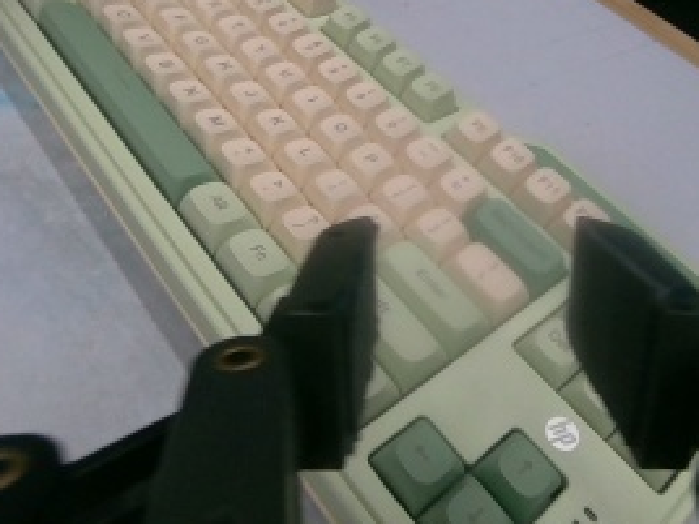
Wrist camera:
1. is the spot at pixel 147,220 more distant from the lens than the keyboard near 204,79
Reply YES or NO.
NO
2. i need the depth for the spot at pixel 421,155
20.8 cm
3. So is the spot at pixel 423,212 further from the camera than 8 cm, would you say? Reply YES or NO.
YES
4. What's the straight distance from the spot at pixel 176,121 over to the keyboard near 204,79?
2.5 cm
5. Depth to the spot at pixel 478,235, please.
19.2 cm
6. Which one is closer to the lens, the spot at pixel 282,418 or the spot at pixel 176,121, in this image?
the spot at pixel 282,418
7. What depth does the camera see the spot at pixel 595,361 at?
8.8 cm
